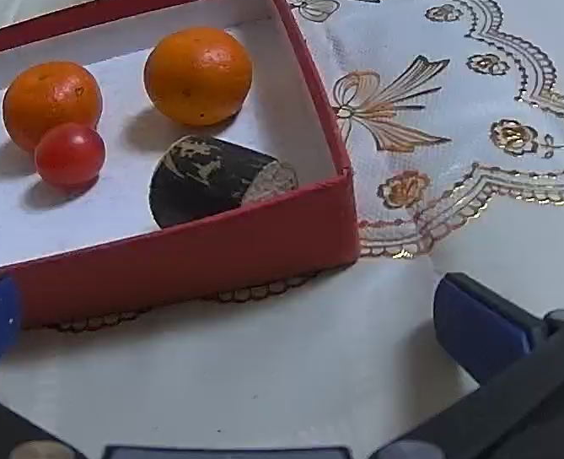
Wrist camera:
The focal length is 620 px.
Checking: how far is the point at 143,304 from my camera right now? Approx. 0.187 meters.
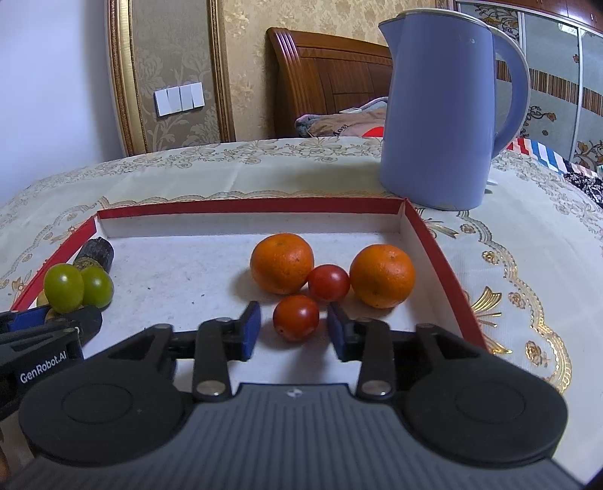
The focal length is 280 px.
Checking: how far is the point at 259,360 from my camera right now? Approx. 0.151 meters.
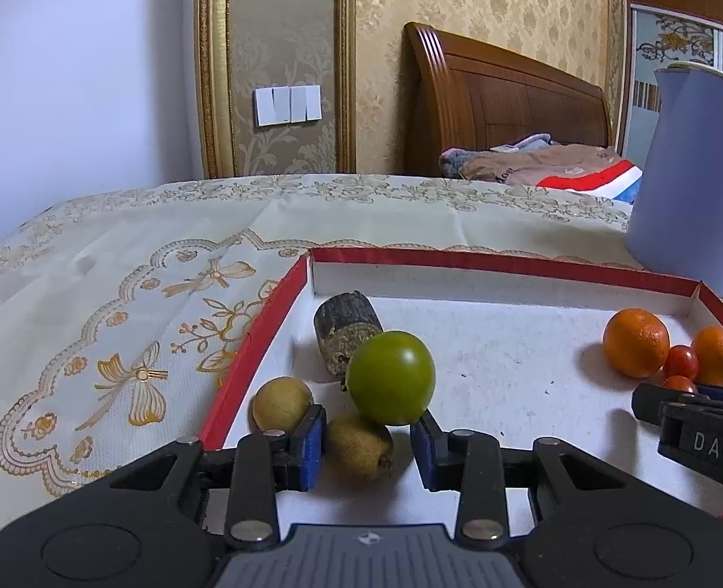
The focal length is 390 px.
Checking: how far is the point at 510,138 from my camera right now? Approx. 1.335 meters.
